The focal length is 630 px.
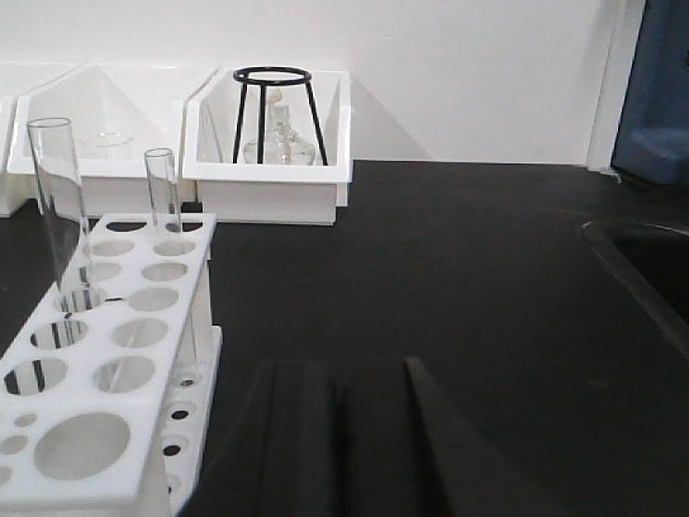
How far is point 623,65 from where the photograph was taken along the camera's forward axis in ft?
2.44

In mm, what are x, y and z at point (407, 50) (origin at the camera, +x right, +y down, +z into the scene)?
(75, -250, 745)

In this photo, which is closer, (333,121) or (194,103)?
(194,103)

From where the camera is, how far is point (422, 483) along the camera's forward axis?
0.271 ft

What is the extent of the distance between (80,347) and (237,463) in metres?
0.20

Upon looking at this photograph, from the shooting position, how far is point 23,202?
630 millimetres

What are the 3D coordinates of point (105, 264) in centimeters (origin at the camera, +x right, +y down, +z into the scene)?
(-12.5, 0.3, 32.9)

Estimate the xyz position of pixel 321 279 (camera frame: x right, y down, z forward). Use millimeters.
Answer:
(-19, 17, 520)

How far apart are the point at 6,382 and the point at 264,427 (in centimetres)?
19.8

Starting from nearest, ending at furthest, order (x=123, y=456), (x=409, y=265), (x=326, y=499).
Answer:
1. (x=326, y=499)
2. (x=123, y=456)
3. (x=409, y=265)

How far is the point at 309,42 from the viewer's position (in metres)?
0.74

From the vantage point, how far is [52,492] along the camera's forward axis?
202mm

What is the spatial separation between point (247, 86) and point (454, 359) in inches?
15.30

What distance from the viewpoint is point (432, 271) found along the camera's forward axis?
1.770 ft

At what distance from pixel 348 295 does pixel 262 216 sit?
155 millimetres

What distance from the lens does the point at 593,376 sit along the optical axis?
1.368 feet

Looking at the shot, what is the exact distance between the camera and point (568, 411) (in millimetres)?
386

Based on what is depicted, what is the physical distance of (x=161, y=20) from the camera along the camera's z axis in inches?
28.64

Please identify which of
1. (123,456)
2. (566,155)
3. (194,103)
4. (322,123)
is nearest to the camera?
(123,456)

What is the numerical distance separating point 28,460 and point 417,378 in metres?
0.16

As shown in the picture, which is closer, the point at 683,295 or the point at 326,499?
the point at 326,499

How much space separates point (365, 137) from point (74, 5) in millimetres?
374

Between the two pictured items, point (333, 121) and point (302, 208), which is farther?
point (333, 121)
